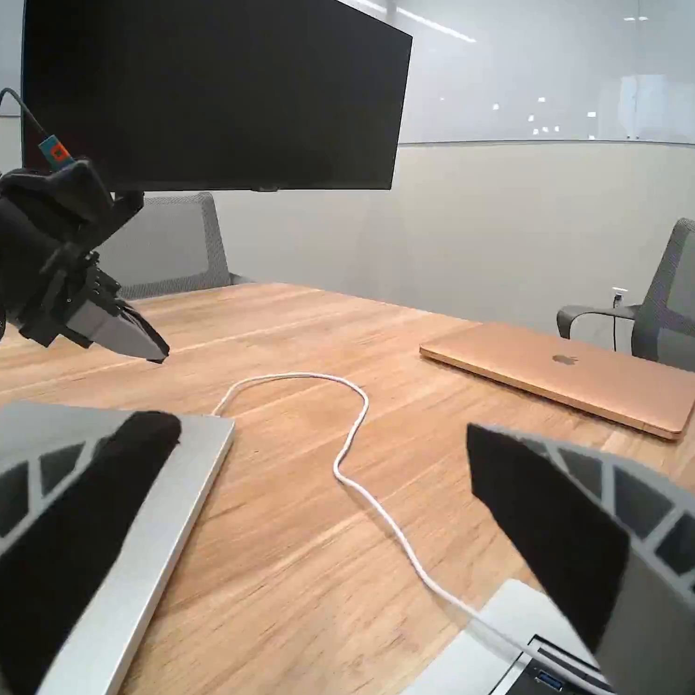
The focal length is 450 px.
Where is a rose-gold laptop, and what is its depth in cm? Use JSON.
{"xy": [646, 395], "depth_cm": 44.7}
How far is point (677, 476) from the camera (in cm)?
32.6
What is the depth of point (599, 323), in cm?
214.0
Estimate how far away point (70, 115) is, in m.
0.566
